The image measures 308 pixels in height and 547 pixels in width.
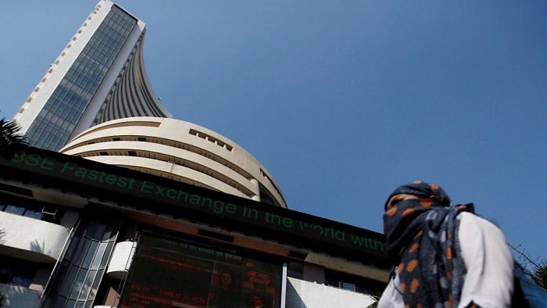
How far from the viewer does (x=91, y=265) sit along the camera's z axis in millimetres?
17500

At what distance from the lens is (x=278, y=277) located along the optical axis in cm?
1711

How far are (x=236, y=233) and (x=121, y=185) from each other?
6.41 meters

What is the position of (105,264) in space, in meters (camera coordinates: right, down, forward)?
(-7.78, 5.11, 17.48)

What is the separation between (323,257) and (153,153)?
14314mm

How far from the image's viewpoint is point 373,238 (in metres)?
21.9

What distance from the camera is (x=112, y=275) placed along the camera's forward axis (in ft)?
57.5

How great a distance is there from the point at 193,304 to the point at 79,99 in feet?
251

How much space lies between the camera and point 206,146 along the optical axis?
29359 mm

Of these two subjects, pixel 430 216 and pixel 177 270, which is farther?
pixel 177 270

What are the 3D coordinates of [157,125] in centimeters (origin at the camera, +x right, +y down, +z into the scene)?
(-932, -229, 3041)

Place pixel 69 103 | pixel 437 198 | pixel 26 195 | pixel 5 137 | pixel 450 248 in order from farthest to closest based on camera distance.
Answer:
1. pixel 69 103
2. pixel 26 195
3. pixel 5 137
4. pixel 437 198
5. pixel 450 248

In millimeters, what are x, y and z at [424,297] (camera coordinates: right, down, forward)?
(827, 785, 2070)

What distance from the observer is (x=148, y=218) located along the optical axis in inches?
778

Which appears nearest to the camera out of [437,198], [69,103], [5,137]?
[437,198]

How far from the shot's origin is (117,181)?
19562 millimetres

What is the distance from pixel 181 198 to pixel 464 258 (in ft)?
62.2

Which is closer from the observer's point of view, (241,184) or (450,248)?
(450,248)

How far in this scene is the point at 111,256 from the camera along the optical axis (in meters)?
17.8

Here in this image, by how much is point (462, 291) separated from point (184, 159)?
87.0 feet

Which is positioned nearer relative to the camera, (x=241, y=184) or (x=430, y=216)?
(x=430, y=216)

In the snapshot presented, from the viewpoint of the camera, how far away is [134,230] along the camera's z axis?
1970 centimetres

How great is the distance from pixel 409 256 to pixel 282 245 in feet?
60.7
